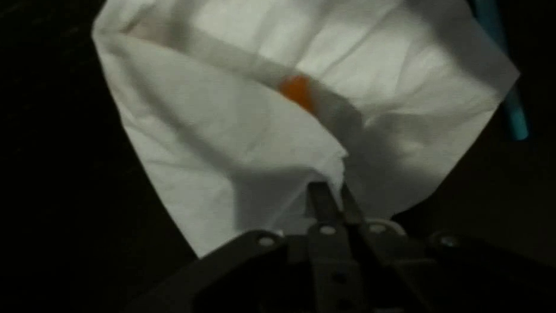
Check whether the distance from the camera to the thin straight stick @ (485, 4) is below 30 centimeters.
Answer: Yes
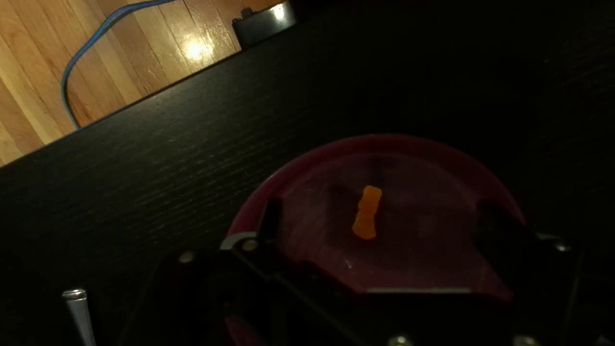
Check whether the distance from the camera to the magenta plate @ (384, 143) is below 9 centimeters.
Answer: No
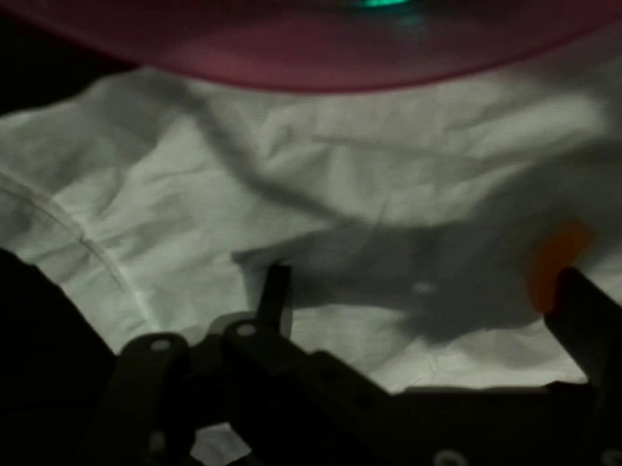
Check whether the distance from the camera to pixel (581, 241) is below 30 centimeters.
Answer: Yes
